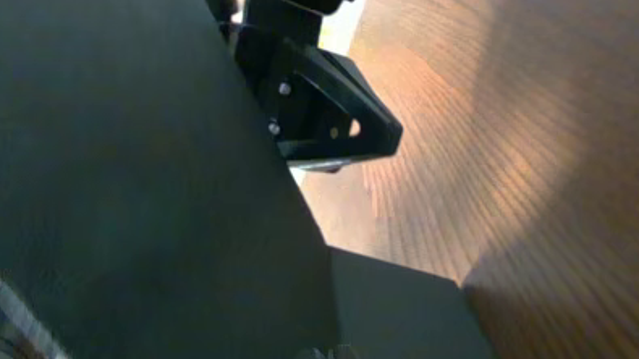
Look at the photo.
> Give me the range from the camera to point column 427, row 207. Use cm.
It's 37.9 centimeters away.
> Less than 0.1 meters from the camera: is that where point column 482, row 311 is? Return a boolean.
False
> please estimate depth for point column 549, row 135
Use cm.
Point column 549, row 135 sits about 25.3 centimeters away.
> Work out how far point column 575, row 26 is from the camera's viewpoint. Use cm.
Roughly 25.7 centimeters from the viewpoint.
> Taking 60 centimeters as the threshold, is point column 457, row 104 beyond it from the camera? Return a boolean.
False
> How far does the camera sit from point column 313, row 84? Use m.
Somewhere near 0.260 meters.
